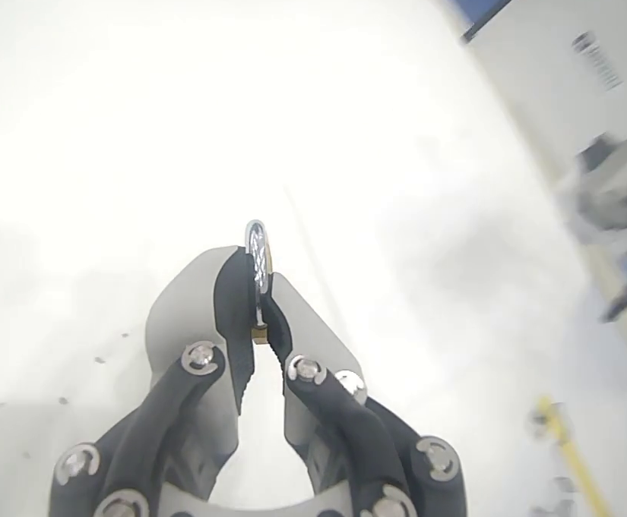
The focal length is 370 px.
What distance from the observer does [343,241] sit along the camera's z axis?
0.299 m

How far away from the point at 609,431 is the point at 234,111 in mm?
2578

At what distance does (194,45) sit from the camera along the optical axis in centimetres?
28.6

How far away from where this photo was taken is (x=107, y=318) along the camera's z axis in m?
0.169

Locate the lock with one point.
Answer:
(258,242)

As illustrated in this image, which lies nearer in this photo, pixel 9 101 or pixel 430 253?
pixel 9 101

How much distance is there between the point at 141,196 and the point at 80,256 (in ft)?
0.175

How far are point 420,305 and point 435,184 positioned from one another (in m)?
0.167

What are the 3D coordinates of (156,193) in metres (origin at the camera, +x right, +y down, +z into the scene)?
(-0.095, -0.040, 0.214)

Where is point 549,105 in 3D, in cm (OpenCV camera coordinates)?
(171.9, -111.5, 285.2)

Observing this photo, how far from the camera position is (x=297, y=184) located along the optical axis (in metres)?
0.294

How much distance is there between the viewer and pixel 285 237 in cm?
26.3

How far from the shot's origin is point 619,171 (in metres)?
0.240

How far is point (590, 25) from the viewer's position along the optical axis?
8.280 ft

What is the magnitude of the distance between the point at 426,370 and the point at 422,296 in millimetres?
66

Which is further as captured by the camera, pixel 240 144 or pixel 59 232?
pixel 240 144

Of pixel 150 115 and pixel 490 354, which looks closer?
pixel 150 115

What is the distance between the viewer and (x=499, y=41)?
2929 mm
